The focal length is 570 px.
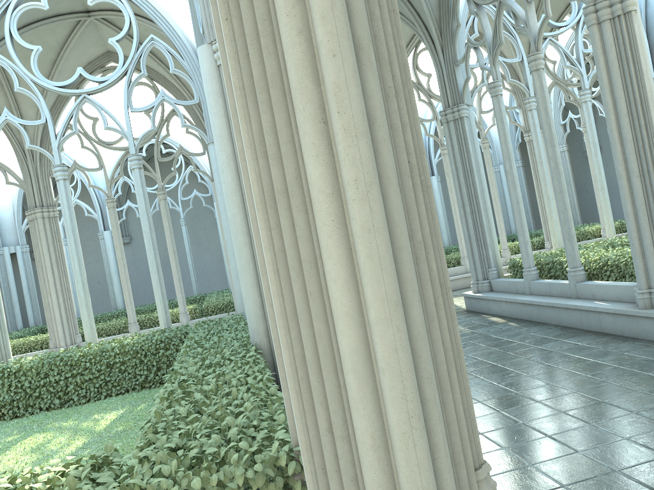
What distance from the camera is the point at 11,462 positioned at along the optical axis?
6.28 metres

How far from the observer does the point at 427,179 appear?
2.25 meters

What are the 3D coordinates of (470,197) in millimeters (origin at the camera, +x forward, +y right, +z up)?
(11179, 2830, 939)

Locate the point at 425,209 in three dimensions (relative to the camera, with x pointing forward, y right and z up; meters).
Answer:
(2.21, 0.39, 0.14)

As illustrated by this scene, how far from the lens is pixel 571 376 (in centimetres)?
584

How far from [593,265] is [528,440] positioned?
4888 millimetres

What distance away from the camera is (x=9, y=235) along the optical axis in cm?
2195

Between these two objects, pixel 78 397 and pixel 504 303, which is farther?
pixel 504 303

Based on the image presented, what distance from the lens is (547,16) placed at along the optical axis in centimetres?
812

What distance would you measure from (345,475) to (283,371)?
24.0 inches

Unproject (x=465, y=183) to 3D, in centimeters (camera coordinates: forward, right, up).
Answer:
(1120, 275, 122)

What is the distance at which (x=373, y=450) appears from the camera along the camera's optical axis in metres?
1.96

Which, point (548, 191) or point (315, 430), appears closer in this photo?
point (315, 430)

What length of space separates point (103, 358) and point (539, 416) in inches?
265

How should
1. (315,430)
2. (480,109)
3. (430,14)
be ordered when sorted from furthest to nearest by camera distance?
(480,109) > (430,14) > (315,430)

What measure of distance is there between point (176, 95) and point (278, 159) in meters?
13.8

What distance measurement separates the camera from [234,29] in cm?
211

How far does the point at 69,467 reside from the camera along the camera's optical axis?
2982mm

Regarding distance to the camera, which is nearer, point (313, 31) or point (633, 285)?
point (313, 31)

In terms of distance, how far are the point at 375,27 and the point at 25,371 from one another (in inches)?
338

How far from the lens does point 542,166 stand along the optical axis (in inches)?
458

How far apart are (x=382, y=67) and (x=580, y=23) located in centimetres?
1170

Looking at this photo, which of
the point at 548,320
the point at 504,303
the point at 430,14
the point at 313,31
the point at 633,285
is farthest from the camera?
the point at 430,14
